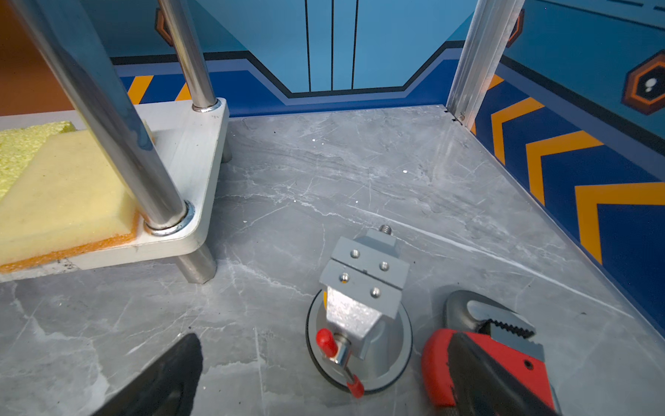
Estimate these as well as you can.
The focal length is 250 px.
Query: Estimate how far from the lens the point at (488,388) is.
(A) 74 mm
(B) 156 mm
Result: (A) 74 mm
Query: How far is the point at (517,117) from me, looking through this camera?
(A) 216 mm
(B) 363 mm
(C) 612 mm
Result: (B) 363 mm
Query: For this image, determine the depth of the point at (249,345).
(A) 176 mm
(B) 706 mm
(C) 353 mm
Result: (A) 176 mm
